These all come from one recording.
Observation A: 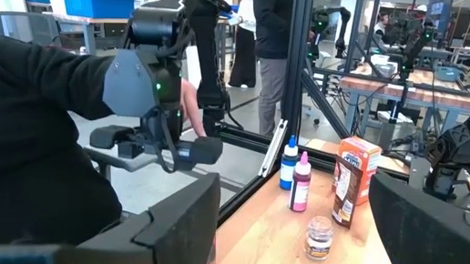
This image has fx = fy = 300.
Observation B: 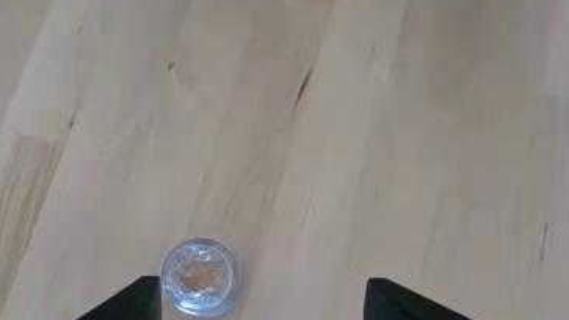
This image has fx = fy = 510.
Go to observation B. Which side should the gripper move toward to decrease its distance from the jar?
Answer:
left
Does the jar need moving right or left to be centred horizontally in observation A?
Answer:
left
